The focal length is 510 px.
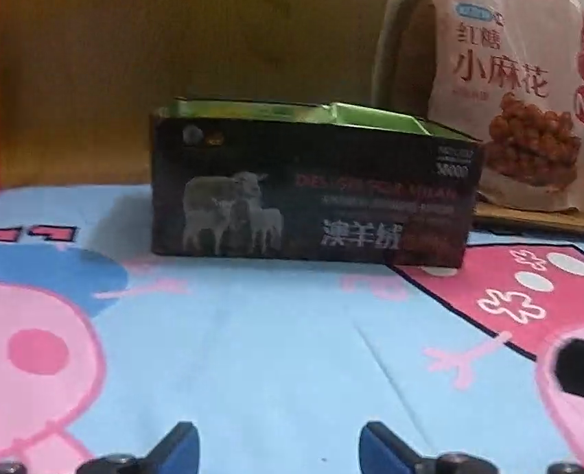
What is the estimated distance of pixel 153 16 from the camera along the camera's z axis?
1.343ft

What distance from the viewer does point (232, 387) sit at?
0.624 ft

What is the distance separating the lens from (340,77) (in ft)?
1.58

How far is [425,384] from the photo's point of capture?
202 mm

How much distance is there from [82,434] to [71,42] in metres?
0.37

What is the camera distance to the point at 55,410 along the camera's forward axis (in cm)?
16.4

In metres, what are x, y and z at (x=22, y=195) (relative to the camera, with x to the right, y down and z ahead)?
(-0.222, -0.040, 0.380)

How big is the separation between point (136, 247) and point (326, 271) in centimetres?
11.6

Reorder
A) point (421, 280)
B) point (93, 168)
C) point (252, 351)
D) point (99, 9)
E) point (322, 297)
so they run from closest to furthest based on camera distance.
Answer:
point (252, 351)
point (322, 297)
point (421, 280)
point (99, 9)
point (93, 168)

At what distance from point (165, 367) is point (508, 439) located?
14.1 centimetres

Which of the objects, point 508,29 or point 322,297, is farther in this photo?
point 508,29

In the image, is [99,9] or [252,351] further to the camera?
[99,9]

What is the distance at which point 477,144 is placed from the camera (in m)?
0.29

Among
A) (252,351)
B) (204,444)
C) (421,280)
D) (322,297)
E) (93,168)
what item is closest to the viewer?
(204,444)

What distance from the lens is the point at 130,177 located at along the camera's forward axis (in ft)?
1.48

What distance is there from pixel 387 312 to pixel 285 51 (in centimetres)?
29.7

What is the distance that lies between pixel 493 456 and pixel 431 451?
0.081 ft

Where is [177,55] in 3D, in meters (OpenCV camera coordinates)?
(-0.101, -0.165, 0.431)

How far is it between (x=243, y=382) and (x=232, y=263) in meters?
0.11

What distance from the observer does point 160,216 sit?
28.6 centimetres

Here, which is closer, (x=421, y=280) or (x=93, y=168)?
(x=421, y=280)

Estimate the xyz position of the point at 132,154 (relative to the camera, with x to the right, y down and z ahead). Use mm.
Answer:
(-147, -79, 453)

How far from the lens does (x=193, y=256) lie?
29.5 centimetres
